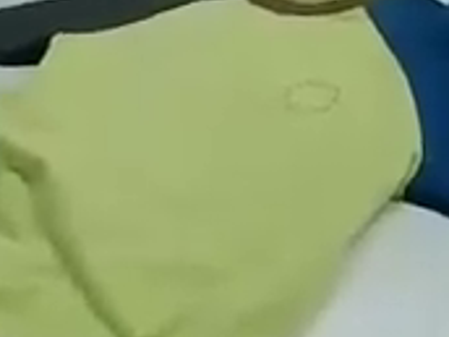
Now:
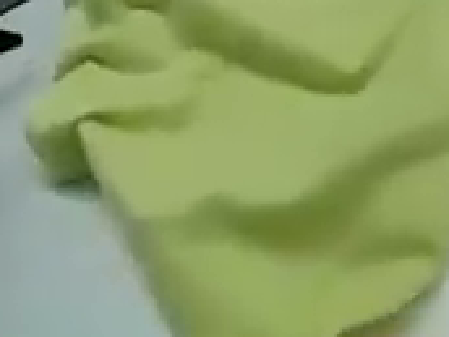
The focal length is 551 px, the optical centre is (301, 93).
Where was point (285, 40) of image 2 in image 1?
[101, 283]
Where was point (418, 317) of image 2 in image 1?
out of view
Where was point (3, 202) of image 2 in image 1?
out of view
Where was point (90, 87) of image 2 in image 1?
out of view
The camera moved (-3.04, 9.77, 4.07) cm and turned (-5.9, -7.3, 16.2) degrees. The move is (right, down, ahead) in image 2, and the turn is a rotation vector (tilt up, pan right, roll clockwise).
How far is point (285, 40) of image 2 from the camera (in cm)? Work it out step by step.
Same point in image 1: (101, 283)
Lens distortion: too large to triangulate
Depth ~ 20.0 cm
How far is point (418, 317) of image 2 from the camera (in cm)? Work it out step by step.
Same point in image 1: out of view, so can't triangulate
Depth ~ 12.2 cm
